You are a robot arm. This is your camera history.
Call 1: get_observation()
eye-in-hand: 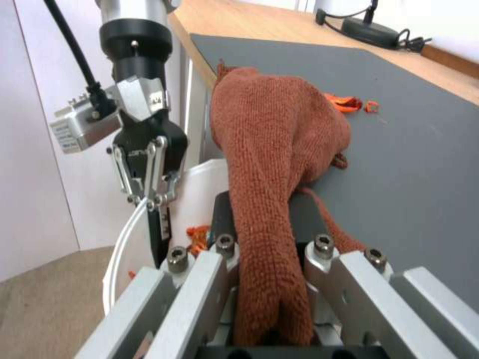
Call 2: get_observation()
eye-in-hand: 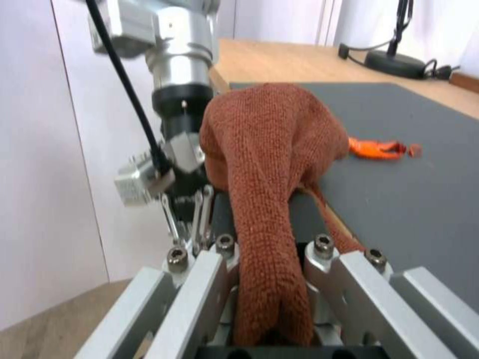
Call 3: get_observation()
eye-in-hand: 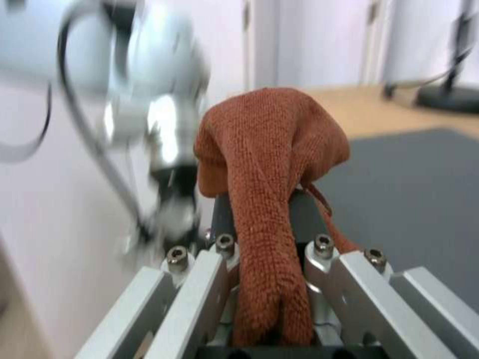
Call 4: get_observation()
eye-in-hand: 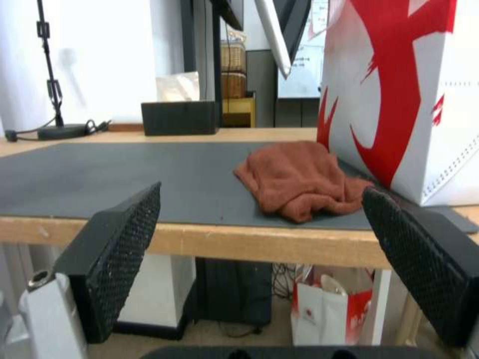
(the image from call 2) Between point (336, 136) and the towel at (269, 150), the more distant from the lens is point (336, 136).
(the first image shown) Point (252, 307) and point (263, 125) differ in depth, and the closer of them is point (252, 307).
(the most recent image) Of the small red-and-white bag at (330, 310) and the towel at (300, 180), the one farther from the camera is the small red-and-white bag.
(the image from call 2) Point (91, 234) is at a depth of 37 inches.
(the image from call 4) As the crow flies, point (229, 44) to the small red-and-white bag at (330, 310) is 75 inches.
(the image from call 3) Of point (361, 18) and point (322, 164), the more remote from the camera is point (361, 18).
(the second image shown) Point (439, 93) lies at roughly 21 inches from the camera.
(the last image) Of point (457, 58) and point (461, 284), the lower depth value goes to point (461, 284).
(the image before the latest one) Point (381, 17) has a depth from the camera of 41 inches.
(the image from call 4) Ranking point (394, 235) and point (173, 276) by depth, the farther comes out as point (173, 276).
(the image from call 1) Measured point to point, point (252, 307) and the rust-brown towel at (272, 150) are 2 inches apart.
